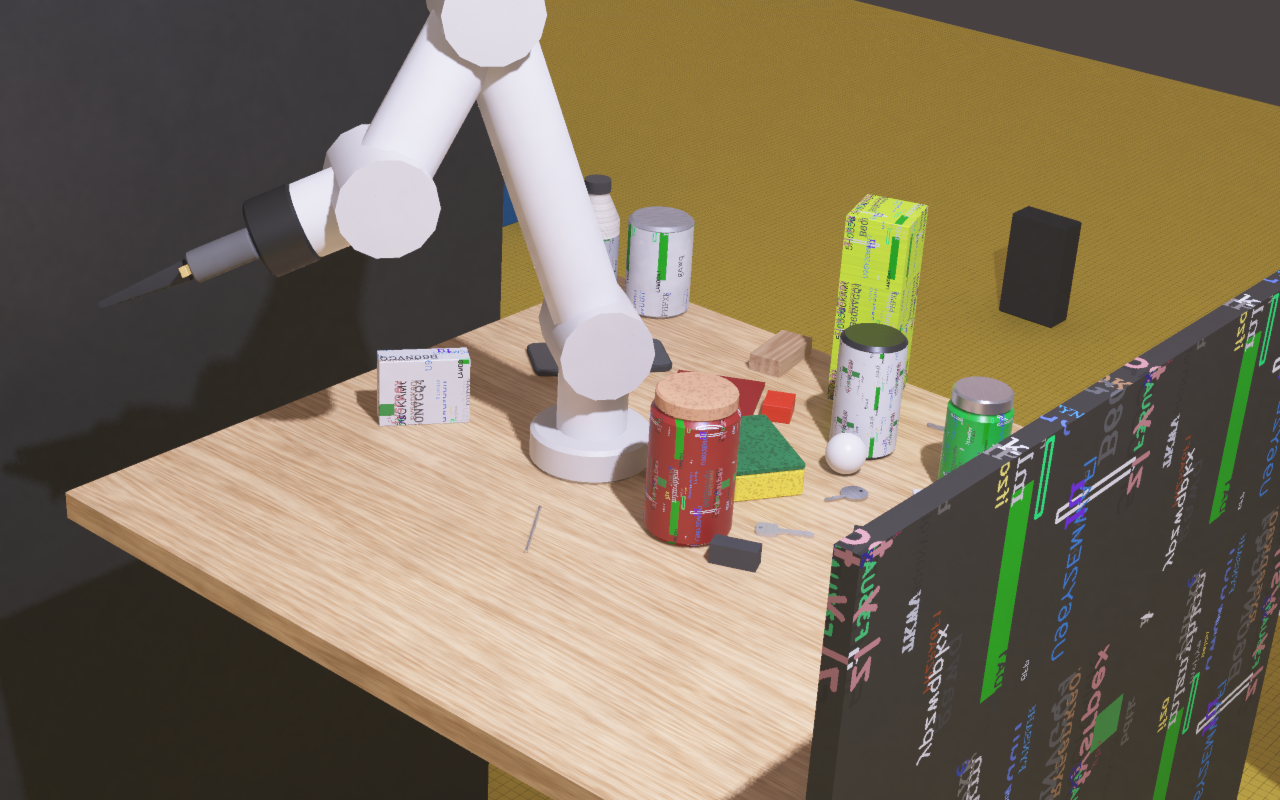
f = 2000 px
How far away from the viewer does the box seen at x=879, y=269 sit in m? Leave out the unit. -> 2.01
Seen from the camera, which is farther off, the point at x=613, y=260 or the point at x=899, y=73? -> point at x=899, y=73
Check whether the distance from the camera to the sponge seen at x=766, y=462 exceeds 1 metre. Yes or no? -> yes
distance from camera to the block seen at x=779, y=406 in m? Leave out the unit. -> 2.03
